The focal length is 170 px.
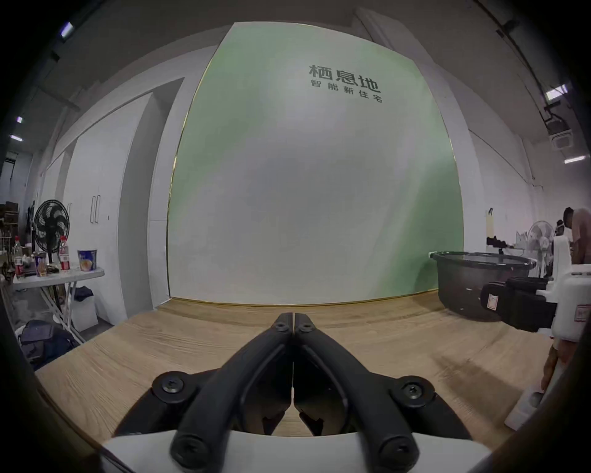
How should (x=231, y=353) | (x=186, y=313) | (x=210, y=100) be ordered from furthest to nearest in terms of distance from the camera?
(x=210, y=100) → (x=186, y=313) → (x=231, y=353)

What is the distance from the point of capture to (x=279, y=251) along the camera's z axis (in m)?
0.47

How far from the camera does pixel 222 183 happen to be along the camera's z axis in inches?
17.53

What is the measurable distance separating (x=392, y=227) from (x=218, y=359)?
567 millimetres

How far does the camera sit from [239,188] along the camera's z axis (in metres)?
0.45

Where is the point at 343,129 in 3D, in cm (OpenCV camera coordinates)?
(15.5, -35.2, 48.9)

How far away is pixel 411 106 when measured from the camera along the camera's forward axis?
53.3 centimetres

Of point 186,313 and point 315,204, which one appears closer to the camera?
point 186,313

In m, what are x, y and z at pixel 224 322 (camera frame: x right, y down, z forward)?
(-0.160, 0.190, 0.343)

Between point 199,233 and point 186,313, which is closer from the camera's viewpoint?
point 186,313

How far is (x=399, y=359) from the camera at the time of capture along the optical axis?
0.21 m

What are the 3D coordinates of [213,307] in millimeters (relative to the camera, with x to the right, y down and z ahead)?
(-220, 187, 413)

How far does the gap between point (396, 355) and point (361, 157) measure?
0.53 metres

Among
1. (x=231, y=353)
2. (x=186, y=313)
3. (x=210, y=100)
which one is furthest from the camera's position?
(x=210, y=100)

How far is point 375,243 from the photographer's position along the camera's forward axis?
498mm

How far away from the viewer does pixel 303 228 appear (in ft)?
1.55

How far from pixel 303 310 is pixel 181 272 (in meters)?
0.36

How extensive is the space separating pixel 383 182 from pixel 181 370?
2.206 ft

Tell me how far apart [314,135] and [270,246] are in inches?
14.23

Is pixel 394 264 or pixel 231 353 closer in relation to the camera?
pixel 231 353

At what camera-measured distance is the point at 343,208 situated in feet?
1.60

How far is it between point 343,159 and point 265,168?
0.778ft

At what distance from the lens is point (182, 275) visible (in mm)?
431
